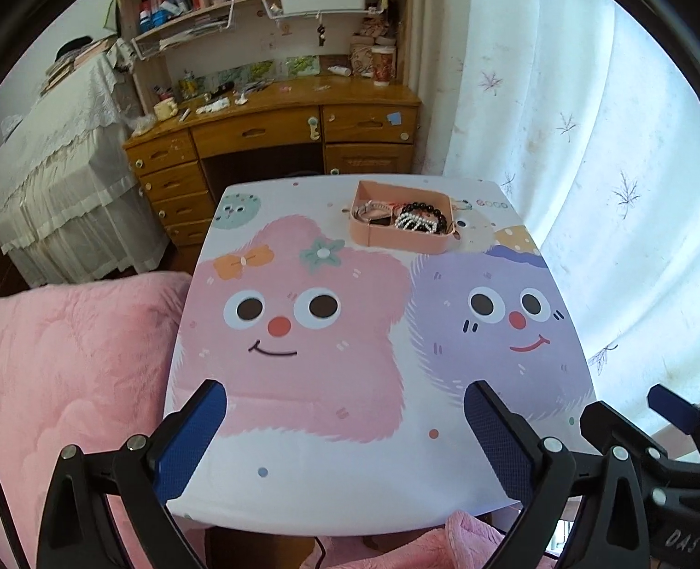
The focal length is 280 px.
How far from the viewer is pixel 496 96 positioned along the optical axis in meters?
0.500

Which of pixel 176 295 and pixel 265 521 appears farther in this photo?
pixel 176 295

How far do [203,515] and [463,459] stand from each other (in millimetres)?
337

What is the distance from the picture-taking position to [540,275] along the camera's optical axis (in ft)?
1.477

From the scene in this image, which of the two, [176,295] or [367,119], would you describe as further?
[367,119]

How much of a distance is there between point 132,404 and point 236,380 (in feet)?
1.154

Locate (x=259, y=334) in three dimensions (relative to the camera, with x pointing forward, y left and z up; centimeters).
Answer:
(38.4, 12.8, -7.0)

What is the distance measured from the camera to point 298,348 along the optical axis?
0.373 metres

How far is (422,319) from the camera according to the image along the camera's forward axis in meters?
0.398

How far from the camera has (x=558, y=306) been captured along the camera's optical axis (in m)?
0.410

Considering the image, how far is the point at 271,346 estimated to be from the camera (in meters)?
0.374

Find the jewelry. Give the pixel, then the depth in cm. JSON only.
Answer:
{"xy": [420, 212], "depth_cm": 52.9}

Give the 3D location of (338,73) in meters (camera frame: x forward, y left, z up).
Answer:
(1.064, 0.044, 0.992)

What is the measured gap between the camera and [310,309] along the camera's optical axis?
1.342 ft

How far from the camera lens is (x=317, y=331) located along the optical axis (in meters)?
0.388

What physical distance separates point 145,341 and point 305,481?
0.509 m

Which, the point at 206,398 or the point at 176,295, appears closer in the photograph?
the point at 206,398

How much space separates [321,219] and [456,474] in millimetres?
472
